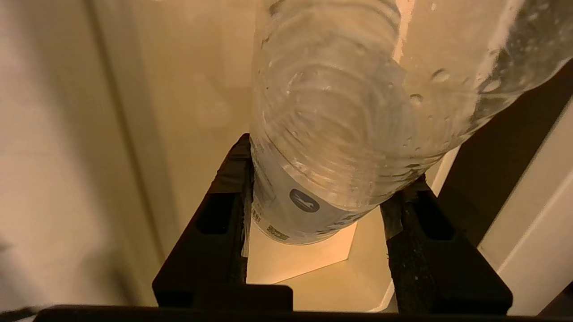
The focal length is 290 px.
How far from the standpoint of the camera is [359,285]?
326 millimetres

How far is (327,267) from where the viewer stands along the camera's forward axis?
0.34m

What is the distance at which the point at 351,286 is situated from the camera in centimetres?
32.5
